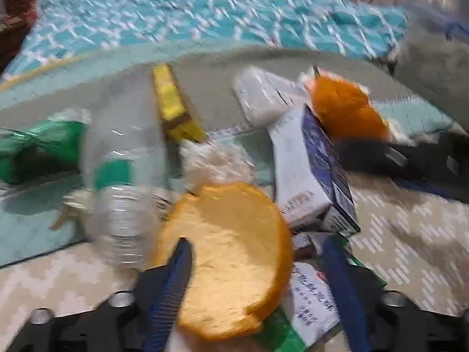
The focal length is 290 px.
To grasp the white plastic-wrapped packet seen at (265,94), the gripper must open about 5.5 cm.
